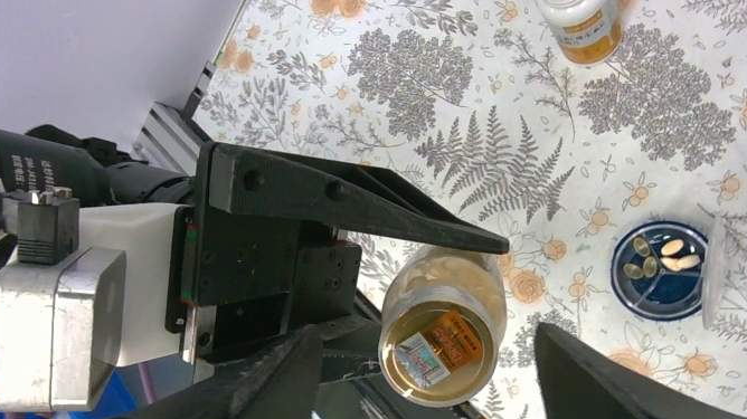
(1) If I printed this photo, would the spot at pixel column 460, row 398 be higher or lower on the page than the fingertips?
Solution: lower
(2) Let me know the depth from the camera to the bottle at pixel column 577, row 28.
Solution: 13.5 in
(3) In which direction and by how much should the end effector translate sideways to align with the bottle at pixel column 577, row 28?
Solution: 4.2 in right
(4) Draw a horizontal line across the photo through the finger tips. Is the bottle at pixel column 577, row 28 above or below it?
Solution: above
